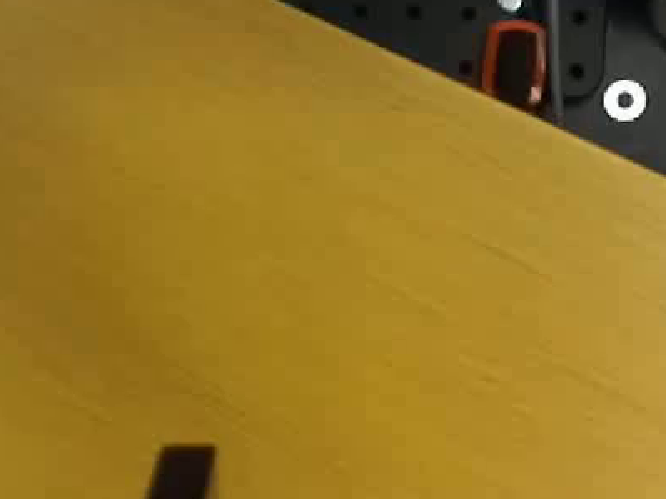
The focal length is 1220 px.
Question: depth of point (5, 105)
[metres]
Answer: Its depth is about 0.459 m.

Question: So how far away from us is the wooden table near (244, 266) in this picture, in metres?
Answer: Estimated at 0.447 m.

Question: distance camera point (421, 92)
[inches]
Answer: I'd estimate 17.4 in.

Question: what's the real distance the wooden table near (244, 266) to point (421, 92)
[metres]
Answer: Straight line: 0.089 m.

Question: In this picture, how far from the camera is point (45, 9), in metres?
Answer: 0.457 m.

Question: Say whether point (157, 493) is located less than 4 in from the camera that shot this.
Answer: no

